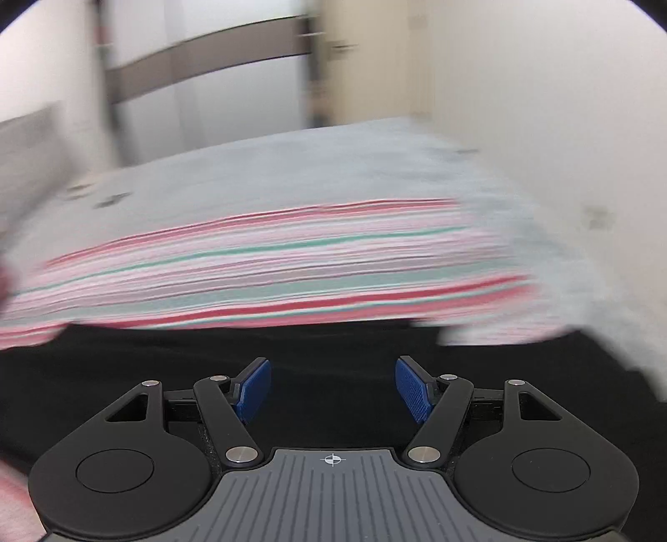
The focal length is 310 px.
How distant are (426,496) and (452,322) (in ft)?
1.165

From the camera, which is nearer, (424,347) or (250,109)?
(424,347)

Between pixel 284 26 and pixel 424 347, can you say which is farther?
pixel 284 26

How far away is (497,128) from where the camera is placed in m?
1.464

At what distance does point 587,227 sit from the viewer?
972mm

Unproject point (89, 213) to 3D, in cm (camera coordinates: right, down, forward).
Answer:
(-94.5, -28.7, 88.0)

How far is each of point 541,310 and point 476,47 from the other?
1903 millimetres

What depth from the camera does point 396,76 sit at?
2161 mm

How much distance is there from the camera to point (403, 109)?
2.356 m

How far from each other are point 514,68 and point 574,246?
53.08 inches

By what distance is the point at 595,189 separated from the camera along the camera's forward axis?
0.873 meters

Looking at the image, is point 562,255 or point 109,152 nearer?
point 562,255

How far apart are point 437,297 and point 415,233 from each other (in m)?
0.173

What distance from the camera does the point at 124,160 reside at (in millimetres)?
1911

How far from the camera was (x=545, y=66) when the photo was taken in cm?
90.0

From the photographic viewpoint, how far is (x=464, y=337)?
353 mm

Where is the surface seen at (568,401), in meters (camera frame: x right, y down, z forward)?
(0.233, 0.114, 0.235)

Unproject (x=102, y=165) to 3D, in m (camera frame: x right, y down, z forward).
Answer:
(-1.761, -0.921, 1.693)

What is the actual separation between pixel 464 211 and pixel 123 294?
0.687 metres

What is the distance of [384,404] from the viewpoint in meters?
0.290

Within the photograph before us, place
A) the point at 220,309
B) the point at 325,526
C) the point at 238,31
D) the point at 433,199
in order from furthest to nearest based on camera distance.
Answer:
the point at 238,31 → the point at 433,199 → the point at 220,309 → the point at 325,526

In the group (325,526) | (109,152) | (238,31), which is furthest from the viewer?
(109,152)

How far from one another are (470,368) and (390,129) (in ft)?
3.727
